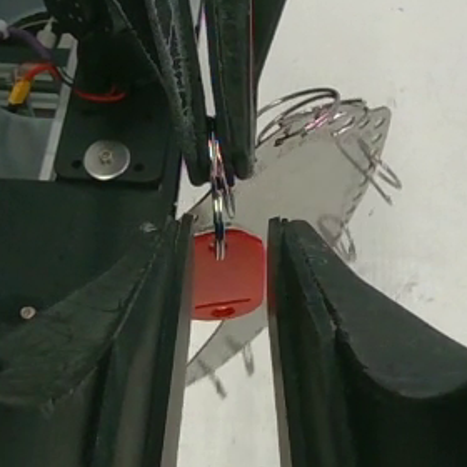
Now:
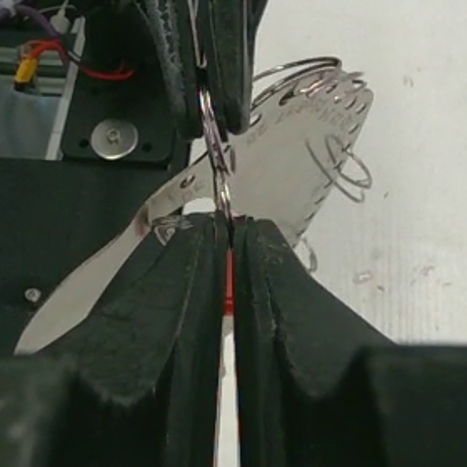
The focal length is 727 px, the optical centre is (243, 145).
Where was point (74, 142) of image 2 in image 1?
[67, 163]
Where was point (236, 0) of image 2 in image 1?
[243, 59]
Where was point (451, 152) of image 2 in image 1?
[433, 171]
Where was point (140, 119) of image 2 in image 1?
[132, 140]
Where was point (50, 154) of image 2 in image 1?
[44, 174]
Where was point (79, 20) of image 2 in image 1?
[67, 39]
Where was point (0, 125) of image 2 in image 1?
out of view
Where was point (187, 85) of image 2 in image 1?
[198, 136]
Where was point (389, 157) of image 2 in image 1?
[373, 176]
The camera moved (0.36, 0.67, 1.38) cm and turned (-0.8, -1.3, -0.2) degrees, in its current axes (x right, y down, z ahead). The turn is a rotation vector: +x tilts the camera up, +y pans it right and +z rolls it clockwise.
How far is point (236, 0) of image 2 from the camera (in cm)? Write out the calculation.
In image 1: (243, 59)
Lens distortion: small
With the camera's turn undone = (243, 59) rotated by (0.8, 1.3, 0.2) degrees = (260, 49)
Shift in y = 49 - 0 = 49 px
Pixels from centre = 49 - 145 = -96 px
Depth = (focal length × move down - pixels from centre × move ahead) / shift = (727 × 0.67 - (-96) × 1.38) / 49 = (487.09 - (-132.48)) / 49 = 619.57 / 49 = 12.6 cm
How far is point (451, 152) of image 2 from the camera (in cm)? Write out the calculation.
In image 1: (433, 171)
Lens distortion: small
With the camera's turn undone = (433, 171) rotated by (0.8, 1.3, 0.2) degrees = (451, 162)
Shift in y = 162 - 152 = 10 px
Pixels from centre = 162 - 145 = 17 px
Depth = (focal length × move down - pixels from centre × move ahead) / shift = (727 × 0.67 - 17 × 1.38) / 10 = (487.09 - 23.46) / 10 = 463.63 / 10 = 46.4 cm
